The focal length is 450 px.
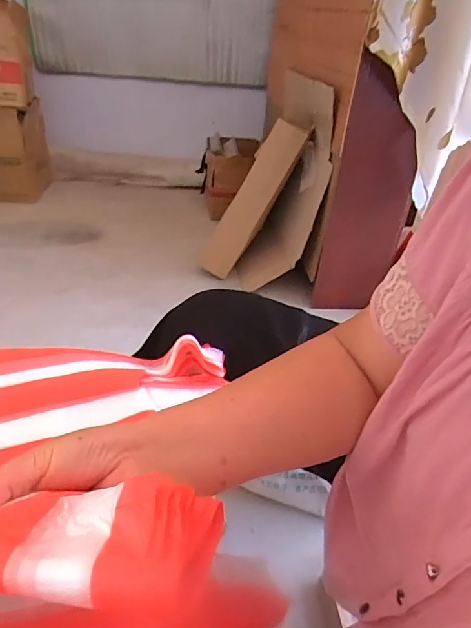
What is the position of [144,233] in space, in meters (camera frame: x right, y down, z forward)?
(-0.425, -0.377, 2.099)

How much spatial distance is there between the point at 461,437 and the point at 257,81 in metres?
2.652

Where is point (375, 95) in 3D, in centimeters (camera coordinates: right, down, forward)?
(35.9, -56.3, 115.0)

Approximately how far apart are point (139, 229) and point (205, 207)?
1.103 feet

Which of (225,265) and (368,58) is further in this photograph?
(225,265)

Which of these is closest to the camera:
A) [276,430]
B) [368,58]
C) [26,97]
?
[276,430]

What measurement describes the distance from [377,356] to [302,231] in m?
1.133

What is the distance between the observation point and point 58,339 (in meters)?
1.350

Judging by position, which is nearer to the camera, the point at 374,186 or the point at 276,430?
the point at 276,430

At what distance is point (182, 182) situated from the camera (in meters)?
2.535

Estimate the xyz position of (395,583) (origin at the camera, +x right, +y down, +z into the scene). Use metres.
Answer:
(0.127, 0.214, 0.355)

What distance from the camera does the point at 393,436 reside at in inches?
13.22

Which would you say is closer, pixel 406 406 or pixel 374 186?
pixel 406 406

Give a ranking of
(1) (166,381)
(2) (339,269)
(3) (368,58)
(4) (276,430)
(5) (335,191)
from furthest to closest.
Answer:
(2) (339,269), (5) (335,191), (3) (368,58), (1) (166,381), (4) (276,430)

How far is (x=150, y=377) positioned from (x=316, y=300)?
3.727 feet

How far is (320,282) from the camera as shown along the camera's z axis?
153.3 cm

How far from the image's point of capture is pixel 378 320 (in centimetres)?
35.8

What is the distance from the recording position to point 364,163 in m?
1.305

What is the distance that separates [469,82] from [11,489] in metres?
1.305

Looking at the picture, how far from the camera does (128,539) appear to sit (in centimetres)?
20.5

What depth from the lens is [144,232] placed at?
2.107 meters

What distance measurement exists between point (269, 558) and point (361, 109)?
1076 millimetres

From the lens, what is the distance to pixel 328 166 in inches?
54.46
